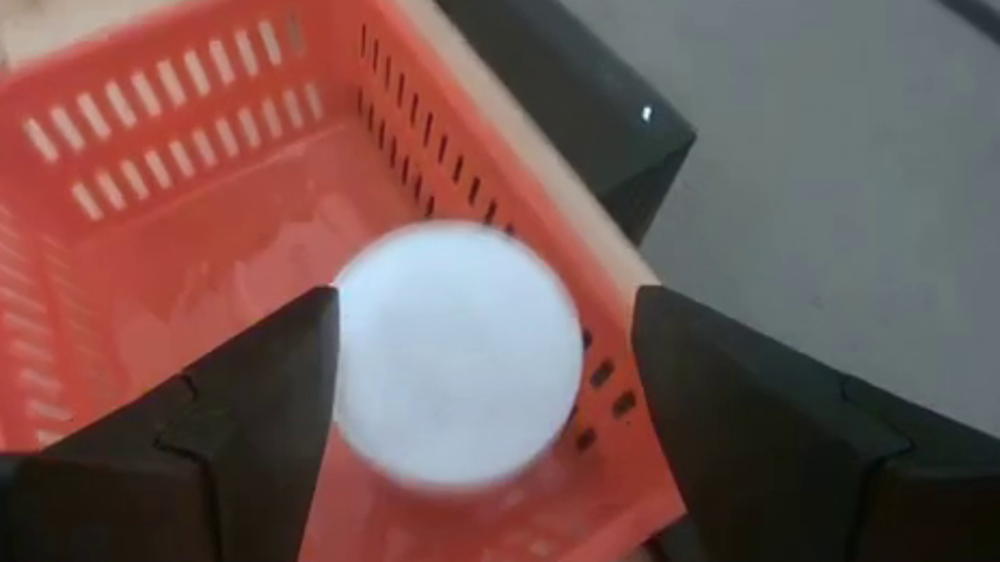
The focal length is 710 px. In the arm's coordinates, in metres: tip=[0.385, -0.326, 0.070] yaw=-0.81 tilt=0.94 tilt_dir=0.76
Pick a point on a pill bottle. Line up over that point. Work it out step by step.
Pill bottle: at (452, 355)
Where the gripper would land: (483, 335)
Error right in the picture ≈ -0.005 m
Error up in the picture ≈ -0.004 m
Picture right, in the arm's axes = (cos(yaw), sin(yaw)) = (cos(-0.81), sin(-0.81)) = (0.689, -0.724)
Picture up, in the arm's axes = (-sin(yaw), cos(yaw)) = (0.724, 0.689)
Move = error right * picture right + error up * picture up = -0.005 * (0.689, -0.724) + (-0.004) * (0.724, 0.689) = (-0.006, 0.001) m
New position = tip + move = (0.385, -0.326) + (-0.006, 0.001) = (0.379, -0.325) m
Length of the move = sqrt((-0.006)^2 + 0.001^2) = 0.006 m
Lined up before the move (within 0.02 m)? 0.006 < 0.02, so yes
